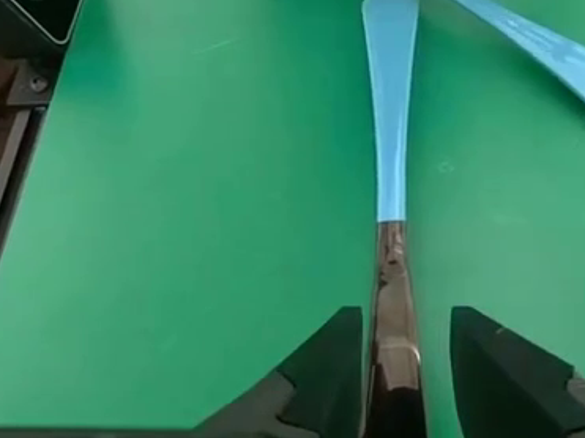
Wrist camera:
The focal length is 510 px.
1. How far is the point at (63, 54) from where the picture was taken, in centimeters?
Its depth is about 23cm.
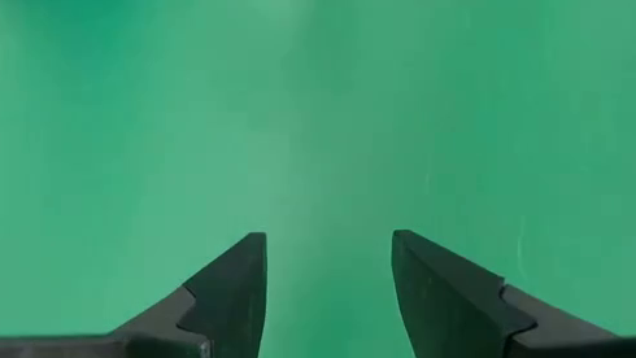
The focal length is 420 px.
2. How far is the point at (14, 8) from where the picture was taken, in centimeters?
Its depth is about 27cm.
